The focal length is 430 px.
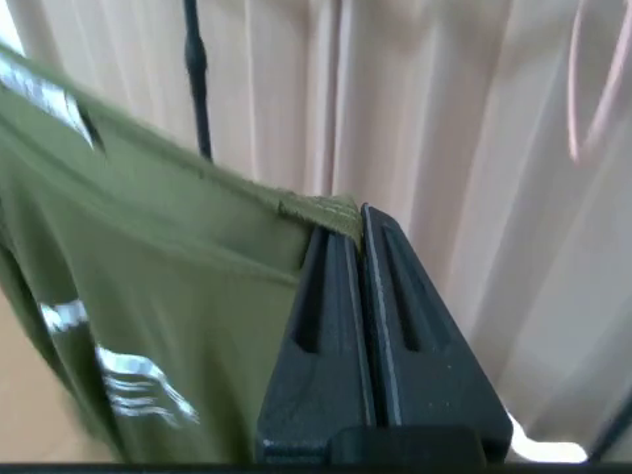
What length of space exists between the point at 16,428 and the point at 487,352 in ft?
3.709

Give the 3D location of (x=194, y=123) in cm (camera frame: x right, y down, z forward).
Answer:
(-29.9, -28.0, 105.7)

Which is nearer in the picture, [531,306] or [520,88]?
[520,88]

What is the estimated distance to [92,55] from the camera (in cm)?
112.2

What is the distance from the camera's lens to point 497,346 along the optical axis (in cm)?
95.0

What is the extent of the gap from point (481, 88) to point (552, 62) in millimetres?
100

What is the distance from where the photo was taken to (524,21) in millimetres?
583

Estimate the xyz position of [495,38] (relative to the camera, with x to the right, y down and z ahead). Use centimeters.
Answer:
(25.8, -28.5, 60.7)

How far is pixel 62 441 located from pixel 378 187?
3.100ft

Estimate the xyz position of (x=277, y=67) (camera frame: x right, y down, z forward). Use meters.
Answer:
(-0.075, -0.328, 0.832)

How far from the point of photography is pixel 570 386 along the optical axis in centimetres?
90.7

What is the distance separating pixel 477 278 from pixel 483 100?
14.93 inches

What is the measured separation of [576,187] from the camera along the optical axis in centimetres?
67.1

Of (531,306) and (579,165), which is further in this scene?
(531,306)

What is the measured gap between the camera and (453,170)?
29.80 inches

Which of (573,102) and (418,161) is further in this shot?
(418,161)

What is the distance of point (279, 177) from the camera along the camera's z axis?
999 millimetres

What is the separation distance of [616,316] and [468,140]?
1.395 ft

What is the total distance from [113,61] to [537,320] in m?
1.172

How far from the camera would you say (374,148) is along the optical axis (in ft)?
2.688

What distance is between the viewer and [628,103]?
0.571 meters
